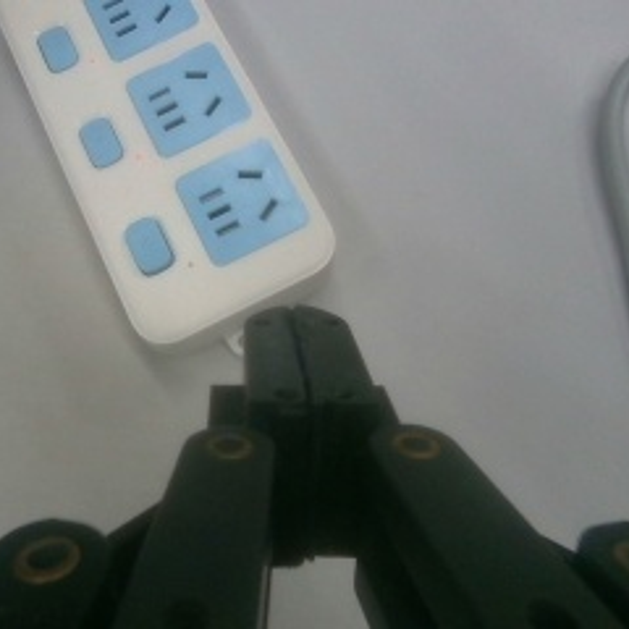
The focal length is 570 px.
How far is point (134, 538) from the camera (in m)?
0.07
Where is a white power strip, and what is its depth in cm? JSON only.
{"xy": [205, 216], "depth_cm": 18.3}
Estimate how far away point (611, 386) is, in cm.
19.0
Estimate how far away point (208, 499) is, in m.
0.06
